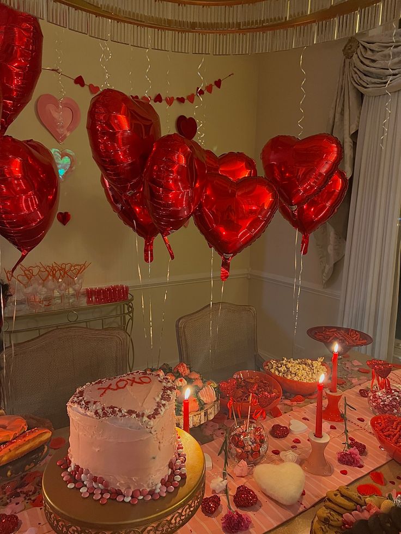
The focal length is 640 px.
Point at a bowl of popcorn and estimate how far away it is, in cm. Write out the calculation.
Location: (297, 374)
Endpoints: (265, 370), (328, 376)
Size in pixels = sqrt((328 - 265)^2 + (376 - 370)^2) = 63 px
True size ≈ 24.7 cm
Depth = focal length * true size / size in pixels = 640 * 24.7 / 63 = 250.9 cm
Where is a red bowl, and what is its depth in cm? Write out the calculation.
Location: (296, 383)
Endpoints: (266, 373), (326, 382)
Size in pixels = sqrt((326 - 266)^2 + (382 - 373)^2) = 61 px
True size ≈ 23.1 cm
Depth = focal length * true size / size in pixels = 640 * 23.1 / 61 = 242.4 cm
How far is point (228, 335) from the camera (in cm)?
324.3
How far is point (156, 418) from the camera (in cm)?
161.8
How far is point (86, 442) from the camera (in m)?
1.631
